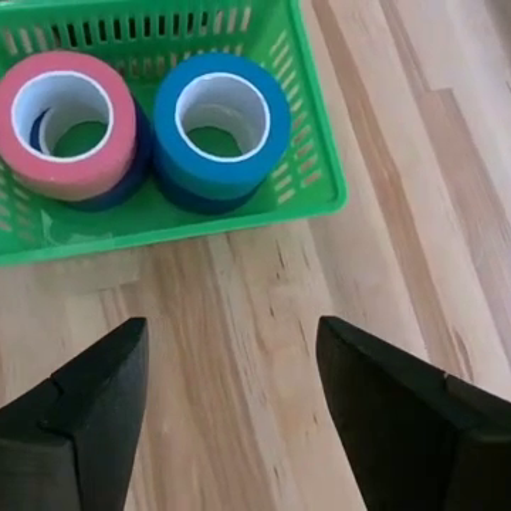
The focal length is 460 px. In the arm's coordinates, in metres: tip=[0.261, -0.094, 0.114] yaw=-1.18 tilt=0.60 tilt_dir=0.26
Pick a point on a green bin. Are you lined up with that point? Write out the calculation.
Green bin: at (318, 169)
Spot straight below the gripper: (194, 352)
Gap right in the picture ≈ 0.050 m
Gap up in the picture ≈ 0.078 m
Picture right, in the arm's axes = (cos(yaw), sin(yaw)) = (cos(-1.18), sin(-1.18)) = (0.381, -0.925)
Picture up, in the arm's axes = (-sin(yaw), cos(yaw)) = (0.925, 0.381)
Move = gap right × picture right + gap up × picture up = 0.050 × (0.381, -0.925) + 0.078 × (0.925, 0.381) = (0.091, -0.017) m
Target = tip + move = (0.261, -0.094) + (0.091, -0.017) = (0.352, -0.111) m
Distance to move = √(0.091² + (-0.017)²) = 0.093 m
Lined up (within 0.02 m)? 0.093 ≥ 0.02, so no
